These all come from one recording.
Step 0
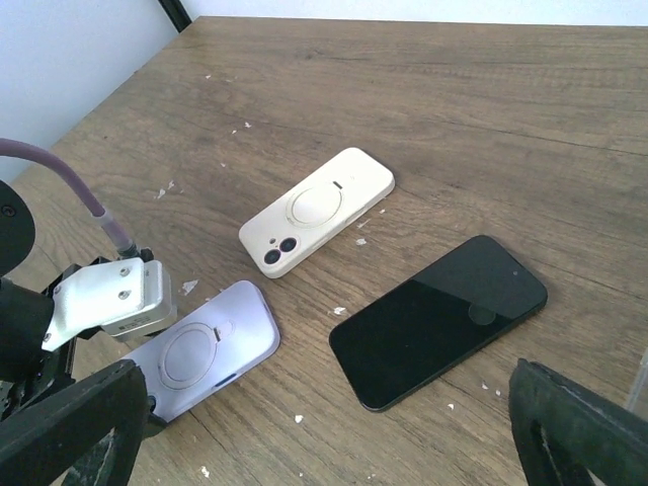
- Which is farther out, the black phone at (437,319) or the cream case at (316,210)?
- The cream case, it's more distant.
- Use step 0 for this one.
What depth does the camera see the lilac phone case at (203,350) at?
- Looks like 32.5 cm.
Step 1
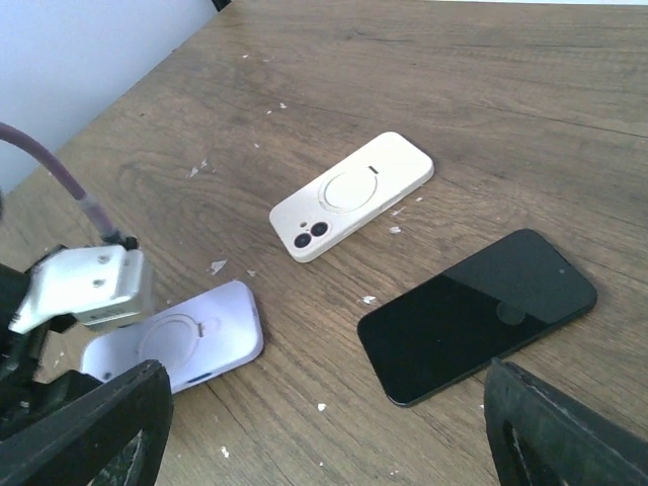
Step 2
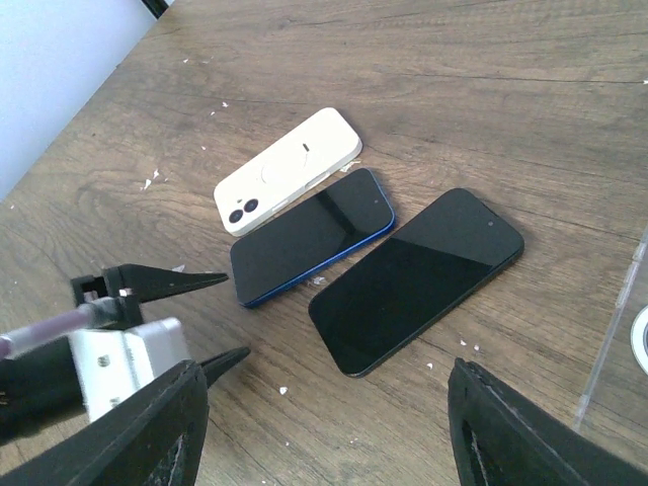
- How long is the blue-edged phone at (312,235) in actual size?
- My estimate is 14.6 cm.
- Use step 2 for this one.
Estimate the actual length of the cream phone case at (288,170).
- It comes to about 15.1 cm.
